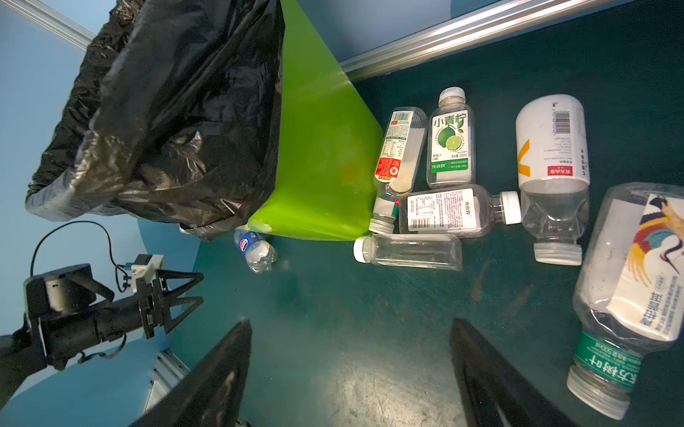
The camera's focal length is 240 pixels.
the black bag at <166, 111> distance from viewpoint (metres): 0.142
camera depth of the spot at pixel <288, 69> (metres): 0.251
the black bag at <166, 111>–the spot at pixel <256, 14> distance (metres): 0.116
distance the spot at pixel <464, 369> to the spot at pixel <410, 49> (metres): 0.440
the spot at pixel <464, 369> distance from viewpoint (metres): 0.084
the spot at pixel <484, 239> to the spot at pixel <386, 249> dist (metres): 0.139
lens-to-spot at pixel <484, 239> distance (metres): 0.343
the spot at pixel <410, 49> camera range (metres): 0.408
